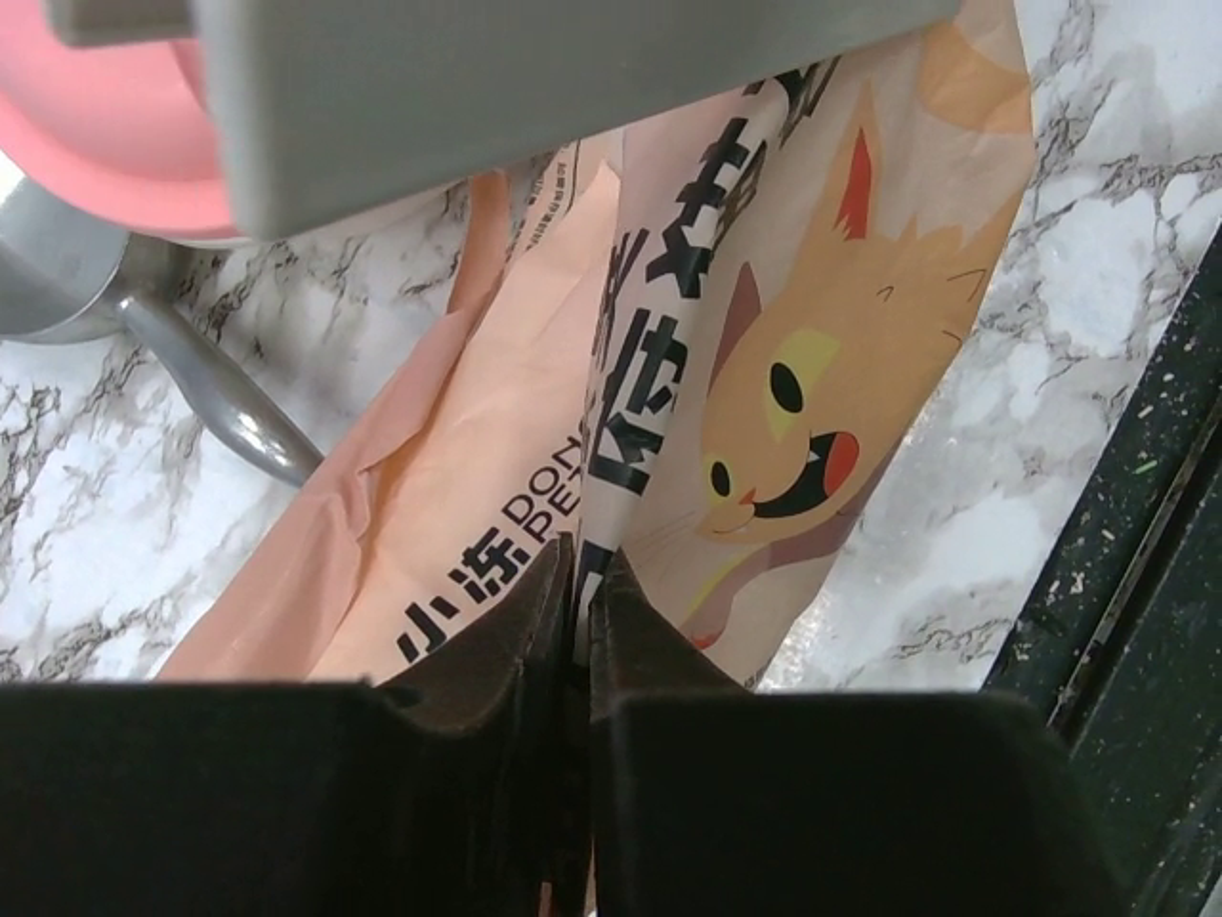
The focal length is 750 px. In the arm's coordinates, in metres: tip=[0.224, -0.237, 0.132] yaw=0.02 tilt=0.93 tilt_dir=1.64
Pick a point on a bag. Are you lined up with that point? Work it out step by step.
Bag: at (766, 256)
Spot straight below the gripper: (623, 538)
Offset right in the picture: about 0.036 m
Offset up in the picture: about 0.057 m
Picture right, in the arm's axes = (cos(yaw), sin(yaw)) = (cos(0.02), sin(0.02)) = (1.000, 0.020)
Picture up, in the arm's axes = (-sin(yaw), cos(yaw)) = (-0.020, 1.000)
Move = offset right * picture right + offset up * picture up = 0.036 * (1.000, 0.020) + 0.057 * (-0.020, 1.000) = (0.035, 0.058) m
New position = tip + move = (0.224, -0.237) + (0.035, 0.058) = (0.259, -0.179) m
Length of the move = sqrt(0.035^2 + 0.058^2) = 0.068 m
Lined up (within 0.02 m)? 0.068 >= 0.02, so no
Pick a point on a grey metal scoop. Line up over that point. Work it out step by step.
Grey metal scoop: at (83, 277)
Spot straight below the gripper: (623, 538)
Offset right in the picture: about -0.202 m
Offset up in the picture: about 0.098 m
Picture right, in the arm's axes = (cos(yaw), sin(yaw)) = (cos(0.02), sin(0.02)) = (1.000, 0.020)
Picture up, in the arm's axes = (-sin(yaw), cos(yaw)) = (-0.020, 1.000)
Move = offset right * picture right + offset up * picture up = -0.202 * (1.000, 0.020) + 0.098 * (-0.020, 1.000) = (-0.204, 0.094) m
New position = tip + move = (0.224, -0.237) + (-0.204, 0.094) = (0.020, -0.143) m
Length of the move = sqrt((-0.204)^2 + 0.094^2) = 0.225 m
Lined up to begin with (within 0.02 m)? 0.225 >= 0.02, so no
